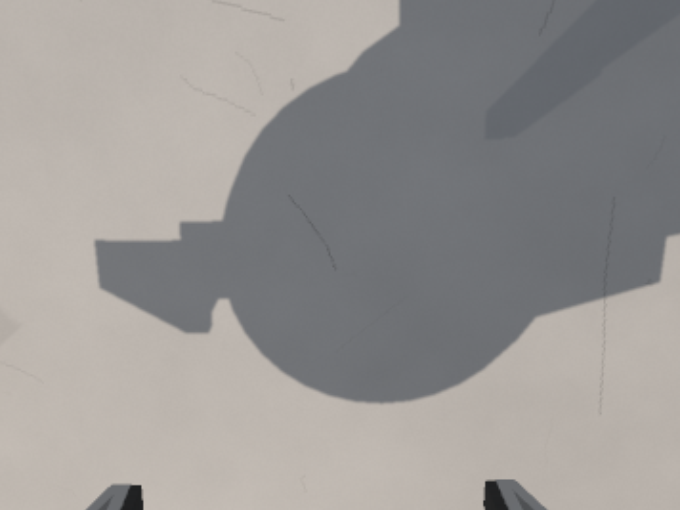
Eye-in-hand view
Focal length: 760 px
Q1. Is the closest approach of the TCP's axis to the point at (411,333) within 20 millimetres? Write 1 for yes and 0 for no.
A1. 0

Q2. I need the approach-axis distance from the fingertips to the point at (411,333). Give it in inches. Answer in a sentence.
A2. The remaining forward travel before the fingers are even with the point at (411,333) is 2.8 inches.

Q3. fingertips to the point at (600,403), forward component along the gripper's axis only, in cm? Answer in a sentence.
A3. In the pointing direction, the distance still to close between the jaws and the point at (600,403) is 7.2 centimetres.

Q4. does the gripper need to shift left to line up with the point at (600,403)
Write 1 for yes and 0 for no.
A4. 0

